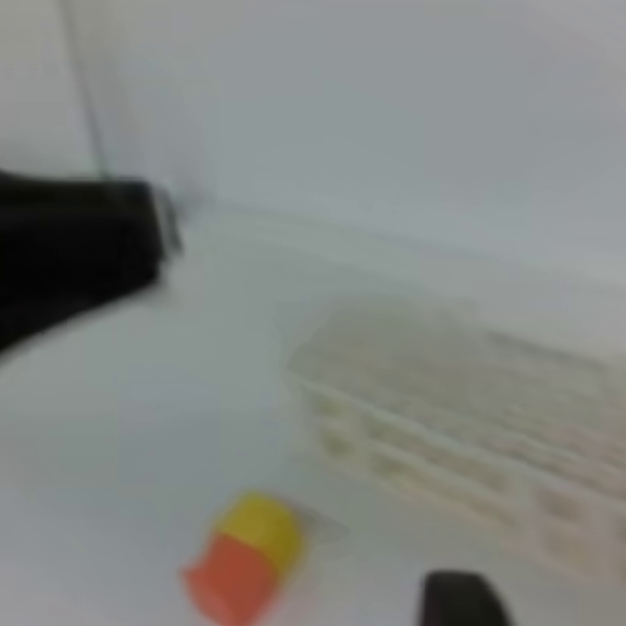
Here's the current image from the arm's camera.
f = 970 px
gripper opening for the orange block at pixel 232,585 (inches): 2
camera depth of the yellow block at pixel 257,521 (inches): 21
